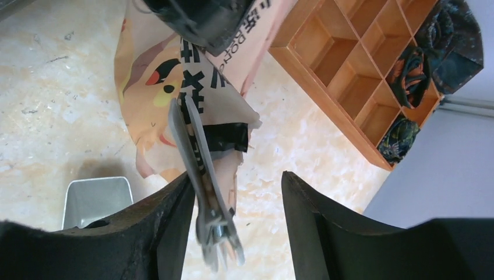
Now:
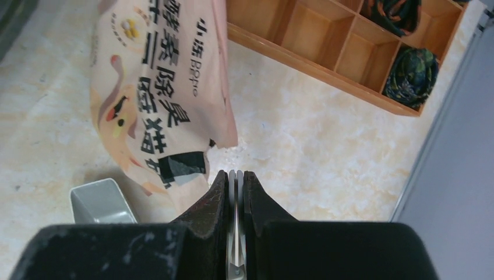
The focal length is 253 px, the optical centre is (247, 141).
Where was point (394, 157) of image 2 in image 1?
[358, 197]
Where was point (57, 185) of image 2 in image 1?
[43, 169]
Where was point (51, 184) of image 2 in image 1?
[35, 166]
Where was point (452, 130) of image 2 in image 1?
[398, 183]
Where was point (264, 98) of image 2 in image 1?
[286, 125]
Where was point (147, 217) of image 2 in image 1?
hidden
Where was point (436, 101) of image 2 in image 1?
hidden
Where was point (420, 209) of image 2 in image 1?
hidden
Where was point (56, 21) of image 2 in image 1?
out of view
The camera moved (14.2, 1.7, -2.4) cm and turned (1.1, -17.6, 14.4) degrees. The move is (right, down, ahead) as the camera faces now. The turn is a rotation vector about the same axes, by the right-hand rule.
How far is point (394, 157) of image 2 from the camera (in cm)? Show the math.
Match in image 1: (358, 197)
Lens distortion: small
Corrected for the turn = (358, 197) rotated by (-1.1, 17.6, -14.4) degrees = (484, 168)
Parallax in x = 484 - 394 = 90 px
Pixels from centre = 484 - 247 = 237 px
Depth = (focal length * move right - pixels from centre * move ahead) / parallax = (253 * 14.2 - 237 * (-2.4)) / 90 = (3592.6 - (-568.8)) / 90 = 4161.4 / 90 = 46.2 cm
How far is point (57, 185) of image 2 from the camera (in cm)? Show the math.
Match in image 1: (43, 169)
Lens distortion: small
Corrected for the turn = (43, 169) rotated by (-1.1, 17.6, -14.4) degrees = (158, 202)
Parallax in x = 158 - 57 = 101 px
Pixels from centre = 158 - 247 = -89 px
Depth = (focal length * move right - pixels from centre * move ahead) / parallax = (253 * 14.2 - (-89) * (-2.4)) / 101 = (3592.6 - 213.6) / 101 = 3379 / 101 = 33.5 cm
